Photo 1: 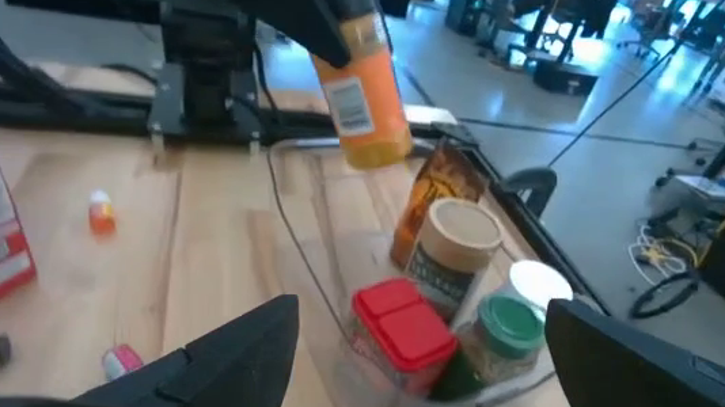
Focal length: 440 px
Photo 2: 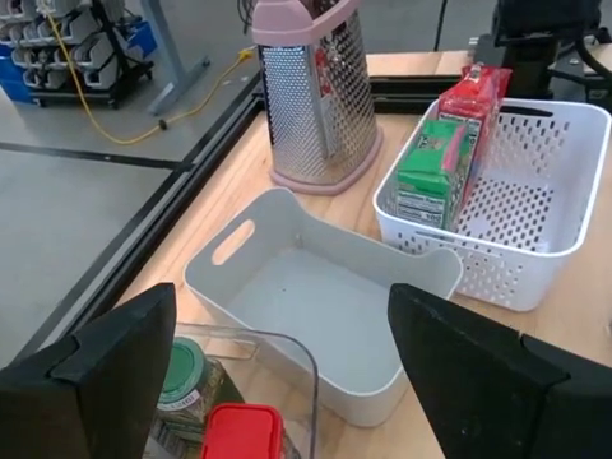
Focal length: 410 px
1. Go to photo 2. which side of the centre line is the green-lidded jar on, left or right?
Left
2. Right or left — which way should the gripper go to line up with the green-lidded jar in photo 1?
Right
